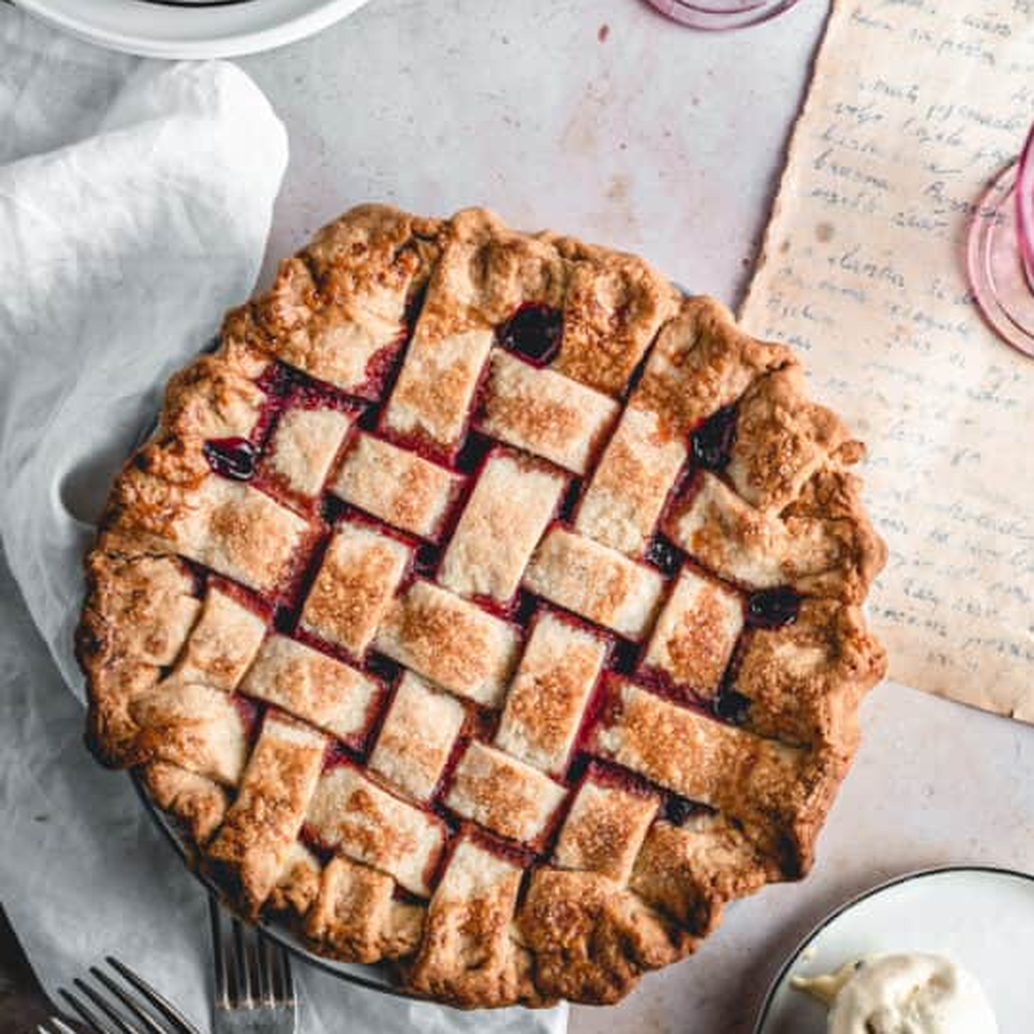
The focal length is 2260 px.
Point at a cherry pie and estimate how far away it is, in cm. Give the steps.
Position in the image: (485, 607)
Edge pixels: (167, 397), (814, 831)
Size in the image = sqrt((814 - 167)^2 + (831 - 397)^2) = 779 px
Actual size ≈ 23.8 cm
Depth = focal length * actual size / size in the image = 2260 * 23.8 / 779 = 69.0 cm
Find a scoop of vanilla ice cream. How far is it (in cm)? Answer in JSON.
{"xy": [908, 1033], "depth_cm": 73.5}
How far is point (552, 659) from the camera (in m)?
0.69
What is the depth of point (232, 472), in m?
0.69
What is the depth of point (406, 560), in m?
0.69
